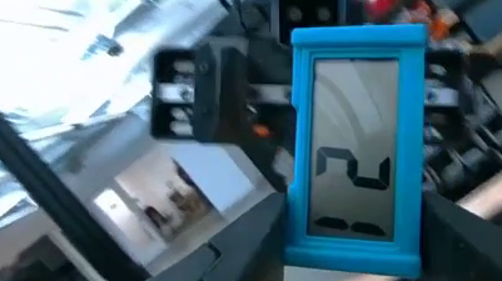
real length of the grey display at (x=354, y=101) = 46 millimeters
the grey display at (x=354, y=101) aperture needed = 21 millimeters
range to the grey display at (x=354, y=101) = 107 millimeters
